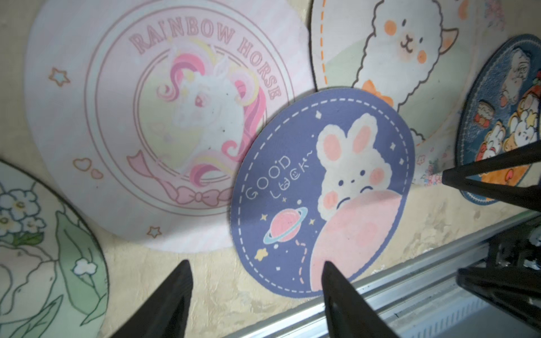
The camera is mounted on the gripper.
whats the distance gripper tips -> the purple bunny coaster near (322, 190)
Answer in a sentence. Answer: The gap from the gripper tips to the purple bunny coaster near (322, 190) is around 3.6 inches.
